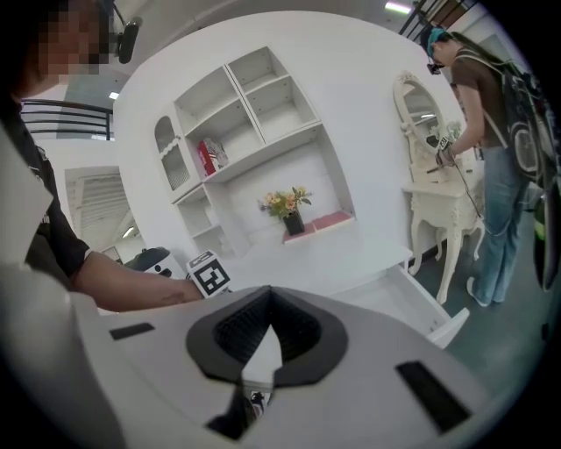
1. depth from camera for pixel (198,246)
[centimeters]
82.3 cm
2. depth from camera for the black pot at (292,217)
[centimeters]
72.3 cm
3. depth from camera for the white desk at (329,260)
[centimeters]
44.4 cm
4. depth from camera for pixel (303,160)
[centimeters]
79.5 cm
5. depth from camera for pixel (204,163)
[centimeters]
71.3 cm
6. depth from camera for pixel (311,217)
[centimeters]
88.4 cm
